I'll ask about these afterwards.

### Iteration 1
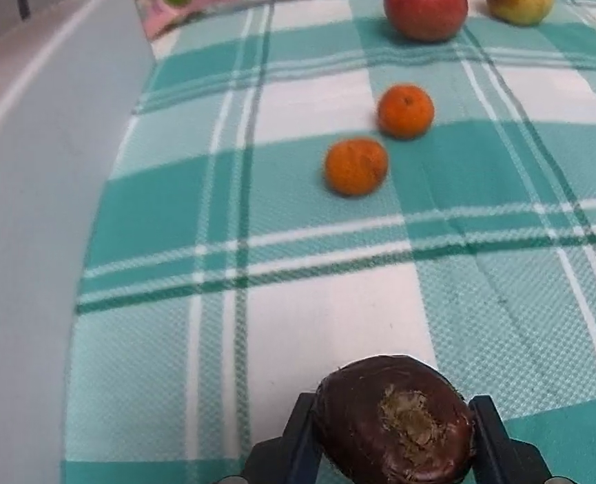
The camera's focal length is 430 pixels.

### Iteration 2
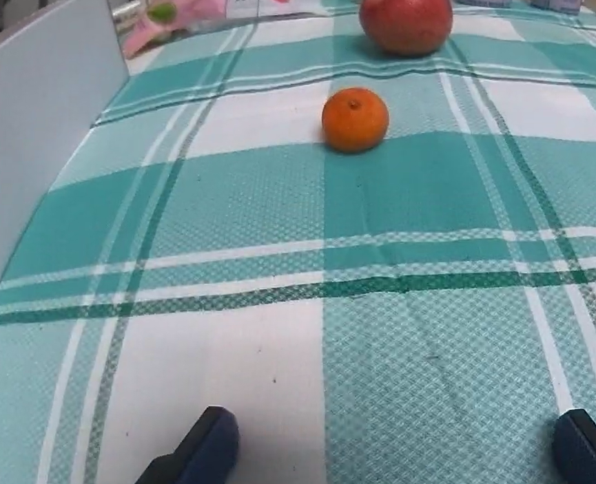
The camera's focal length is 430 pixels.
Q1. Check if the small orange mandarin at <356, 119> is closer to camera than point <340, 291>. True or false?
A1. false

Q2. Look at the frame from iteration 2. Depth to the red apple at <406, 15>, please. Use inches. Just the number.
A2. 9.9

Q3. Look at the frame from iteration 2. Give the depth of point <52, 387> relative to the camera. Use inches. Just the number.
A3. 5.4

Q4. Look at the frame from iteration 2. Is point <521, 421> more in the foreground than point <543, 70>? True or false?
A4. true

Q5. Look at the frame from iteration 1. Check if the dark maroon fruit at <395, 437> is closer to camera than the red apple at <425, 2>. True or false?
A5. true

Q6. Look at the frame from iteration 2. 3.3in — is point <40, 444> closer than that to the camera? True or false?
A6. false

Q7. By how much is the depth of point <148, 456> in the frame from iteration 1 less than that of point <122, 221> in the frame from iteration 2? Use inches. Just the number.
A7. 1.7

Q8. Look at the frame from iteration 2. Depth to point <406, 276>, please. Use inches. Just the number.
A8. 5.6

